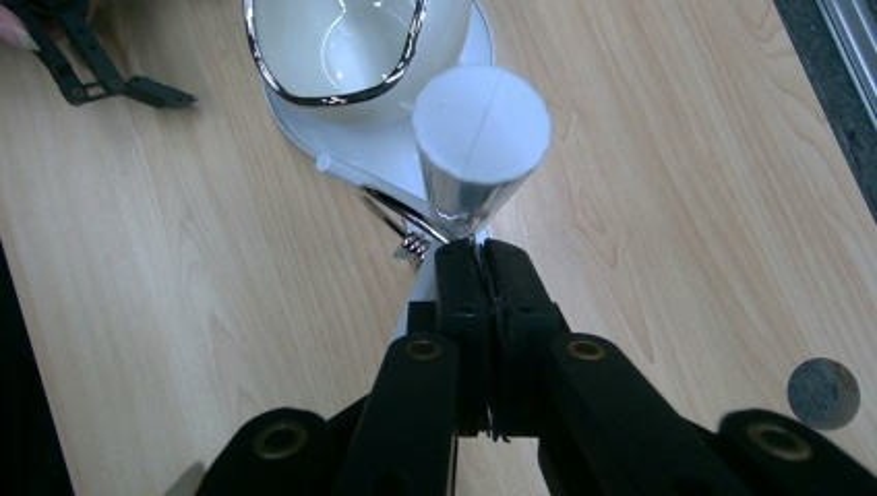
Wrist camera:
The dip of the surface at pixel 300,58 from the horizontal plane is 59°.
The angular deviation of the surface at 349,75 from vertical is 83°.
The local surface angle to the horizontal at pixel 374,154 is 2°.
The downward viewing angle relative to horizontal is 86°.
